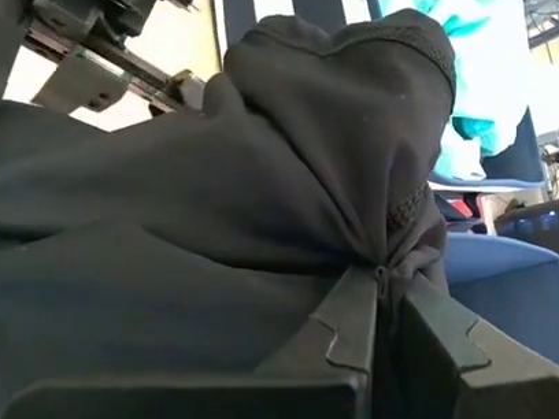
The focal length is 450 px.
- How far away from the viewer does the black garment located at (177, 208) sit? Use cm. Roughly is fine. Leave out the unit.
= 12
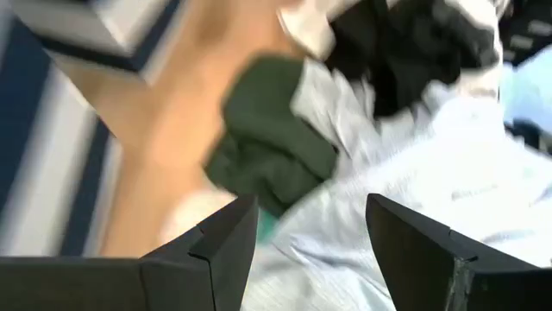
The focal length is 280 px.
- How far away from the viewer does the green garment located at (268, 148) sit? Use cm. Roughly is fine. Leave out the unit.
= 33
